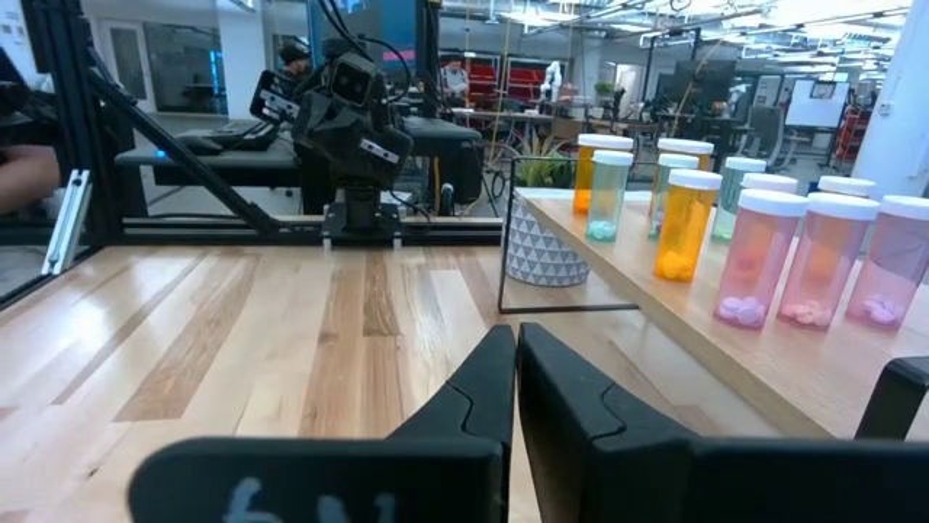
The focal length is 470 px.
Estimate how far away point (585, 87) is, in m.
4.585
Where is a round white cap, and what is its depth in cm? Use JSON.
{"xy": [839, 205], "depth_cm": 20.5}
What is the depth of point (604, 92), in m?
4.561
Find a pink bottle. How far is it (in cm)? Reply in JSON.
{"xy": [772, 209], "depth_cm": 19.9}
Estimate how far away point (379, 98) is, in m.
0.576
